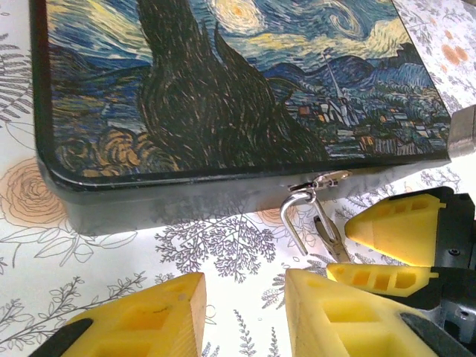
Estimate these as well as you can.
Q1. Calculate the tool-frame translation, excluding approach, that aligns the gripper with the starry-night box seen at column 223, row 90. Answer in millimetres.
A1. left: 10, up: 51

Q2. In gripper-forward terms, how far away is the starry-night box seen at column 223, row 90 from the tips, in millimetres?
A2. 63

